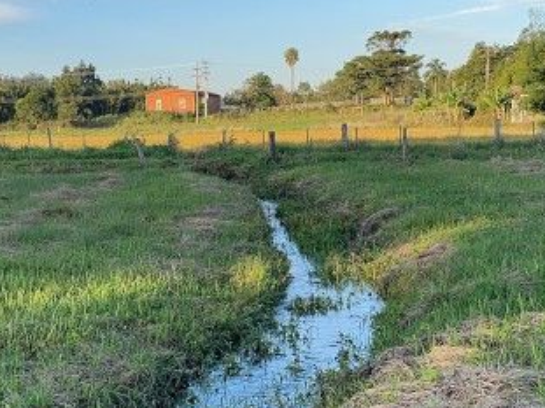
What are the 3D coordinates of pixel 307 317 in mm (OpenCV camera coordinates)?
(415, 1380, 10619)

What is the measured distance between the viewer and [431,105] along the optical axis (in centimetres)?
6791

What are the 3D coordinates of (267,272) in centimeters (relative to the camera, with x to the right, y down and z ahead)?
(-8, 96, 1224)

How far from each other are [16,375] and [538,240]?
23.5 feet

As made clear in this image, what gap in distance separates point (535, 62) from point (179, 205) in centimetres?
4529

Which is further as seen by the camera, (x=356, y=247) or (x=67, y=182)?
(x=67, y=182)

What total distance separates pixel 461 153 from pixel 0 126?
1999 inches

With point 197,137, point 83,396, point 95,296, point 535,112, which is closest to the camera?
point 83,396

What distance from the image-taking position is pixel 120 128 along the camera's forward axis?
68076 millimetres

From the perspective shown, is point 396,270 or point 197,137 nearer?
point 396,270

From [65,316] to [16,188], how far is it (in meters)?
15.7

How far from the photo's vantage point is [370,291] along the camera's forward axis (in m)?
12.1

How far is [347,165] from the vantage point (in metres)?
27.3

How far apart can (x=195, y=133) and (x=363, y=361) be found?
4721 cm

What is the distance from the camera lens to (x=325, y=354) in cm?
902

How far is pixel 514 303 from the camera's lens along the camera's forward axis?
8.17 meters

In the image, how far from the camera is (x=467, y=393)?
18.0 ft

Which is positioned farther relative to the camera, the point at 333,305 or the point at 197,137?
the point at 197,137

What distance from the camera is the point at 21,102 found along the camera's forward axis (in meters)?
78.2

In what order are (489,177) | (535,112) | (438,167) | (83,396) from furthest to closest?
1. (535,112)
2. (438,167)
3. (489,177)
4. (83,396)

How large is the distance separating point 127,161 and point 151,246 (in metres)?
21.1

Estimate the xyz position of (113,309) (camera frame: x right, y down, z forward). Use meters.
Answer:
(-1.66, 1.09, 8.93)

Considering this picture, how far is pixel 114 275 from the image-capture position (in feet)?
34.3
